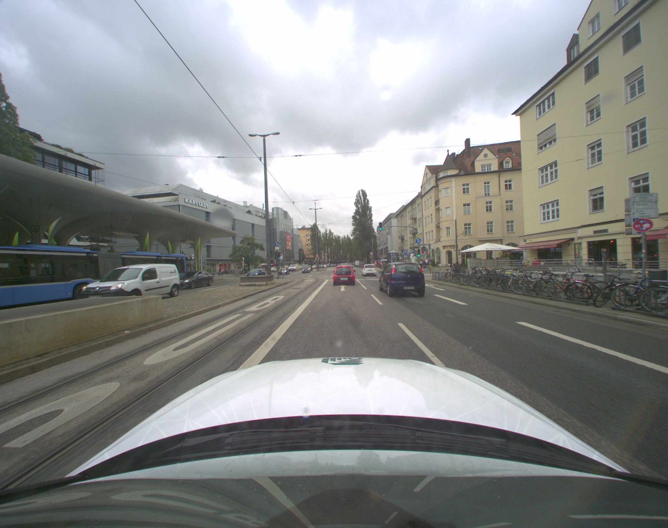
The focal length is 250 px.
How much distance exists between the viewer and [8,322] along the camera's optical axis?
382 cm

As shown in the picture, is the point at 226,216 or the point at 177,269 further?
the point at 226,216

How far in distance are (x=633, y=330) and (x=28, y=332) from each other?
11.6 meters

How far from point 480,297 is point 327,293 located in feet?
23.6

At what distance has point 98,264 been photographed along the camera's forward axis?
15.1m

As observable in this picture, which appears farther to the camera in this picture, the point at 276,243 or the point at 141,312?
the point at 276,243

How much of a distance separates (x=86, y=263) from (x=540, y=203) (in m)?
39.1

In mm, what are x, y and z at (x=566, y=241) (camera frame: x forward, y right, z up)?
(22696, 20708, 1912)

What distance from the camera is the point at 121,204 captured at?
56.2 feet

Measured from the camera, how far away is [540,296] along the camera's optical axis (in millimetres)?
9915

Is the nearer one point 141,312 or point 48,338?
point 48,338

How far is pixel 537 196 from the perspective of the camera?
85.2 feet

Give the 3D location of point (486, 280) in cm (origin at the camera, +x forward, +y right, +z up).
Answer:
(1333, 787, -93)

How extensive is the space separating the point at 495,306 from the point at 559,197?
22.5 m

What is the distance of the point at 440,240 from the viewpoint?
50522 mm

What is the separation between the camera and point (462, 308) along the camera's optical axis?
820 centimetres

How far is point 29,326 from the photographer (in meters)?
4.07

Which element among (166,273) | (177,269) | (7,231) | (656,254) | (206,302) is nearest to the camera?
(206,302)

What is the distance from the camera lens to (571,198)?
72.6 ft

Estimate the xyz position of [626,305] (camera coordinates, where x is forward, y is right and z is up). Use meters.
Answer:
(7.12, 8.19, -1.22)

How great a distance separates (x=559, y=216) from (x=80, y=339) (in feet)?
108

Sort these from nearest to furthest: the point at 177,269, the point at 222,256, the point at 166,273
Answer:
1. the point at 166,273
2. the point at 177,269
3. the point at 222,256

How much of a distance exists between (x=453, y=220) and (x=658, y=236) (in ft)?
111
